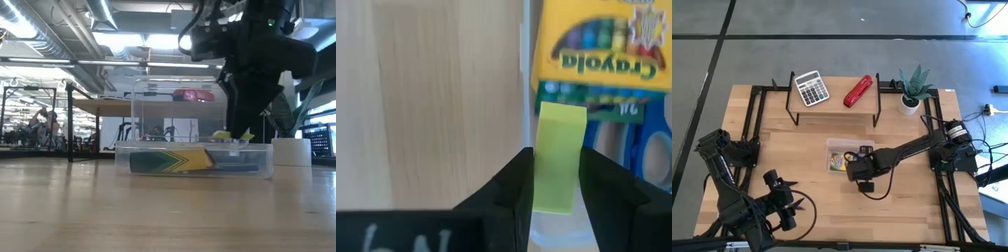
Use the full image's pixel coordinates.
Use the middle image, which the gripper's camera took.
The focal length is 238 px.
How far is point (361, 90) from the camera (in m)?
0.145
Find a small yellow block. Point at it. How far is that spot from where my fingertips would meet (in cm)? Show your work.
Where the fingertips would meet: at (555, 160), depth ≈ 10.9 cm
Small yellow block: at (557, 164), depth ≈ 10.8 cm
Ahead = object depth − fingertip depth = 10.8 − 10.9 = -0.1 cm
Right of the fingertips ≈ 0.1 cm
Down from the fingertips ≈ 0.2 cm
Straight-line distance = √(ahead² + right² + down²) = √((-0.1)² + 0.1² + 0.2²) = 0.2 cm
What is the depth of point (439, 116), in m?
0.154
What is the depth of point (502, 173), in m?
0.078
